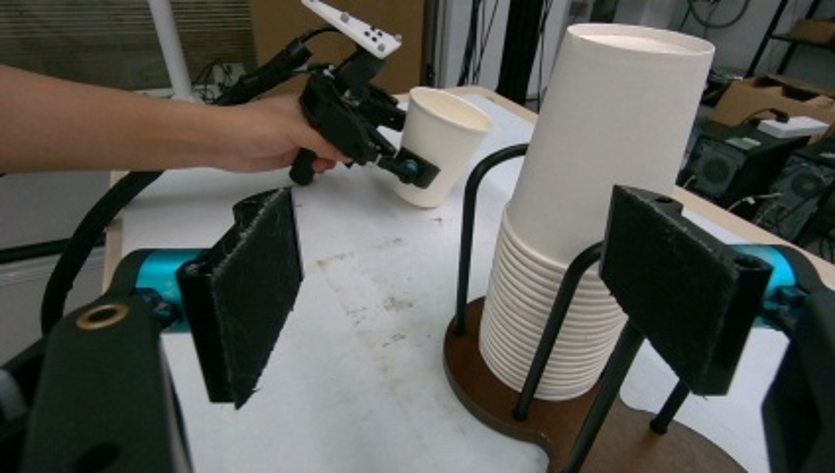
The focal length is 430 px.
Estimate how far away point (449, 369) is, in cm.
25.5
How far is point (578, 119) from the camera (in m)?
0.163
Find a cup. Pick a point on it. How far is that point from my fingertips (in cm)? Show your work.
Where the fingertips would meet: pixel (451, 260), depth ≈ 11.2 cm
Cup: pixel (448, 127), depth ≈ 35.4 cm
Ahead = object depth - fingertip depth = 35.4 - 11.2 = 24.2 cm
Right of the fingertips ≈ 1.6 cm
Down from the fingertips ≈ -9.6 cm
Straight-line distance = sqrt(ahead^2 + right^2 + down^2) = sqrt(24.2^2 + 1.6^2 + (-9.6)^2) = 26.1 cm
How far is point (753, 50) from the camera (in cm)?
300.6
